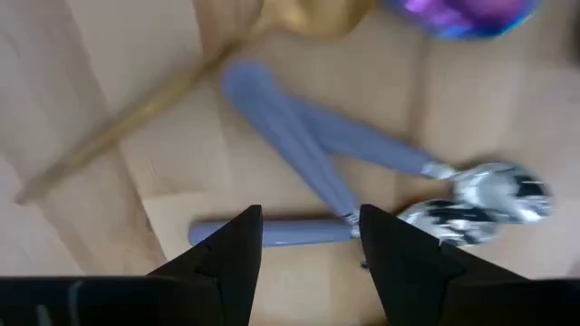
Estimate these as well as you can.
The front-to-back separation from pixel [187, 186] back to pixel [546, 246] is 0.055 metres.
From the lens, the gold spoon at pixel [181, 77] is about 0.112 metres away.
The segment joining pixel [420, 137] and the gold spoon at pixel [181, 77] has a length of 0.109 metres.
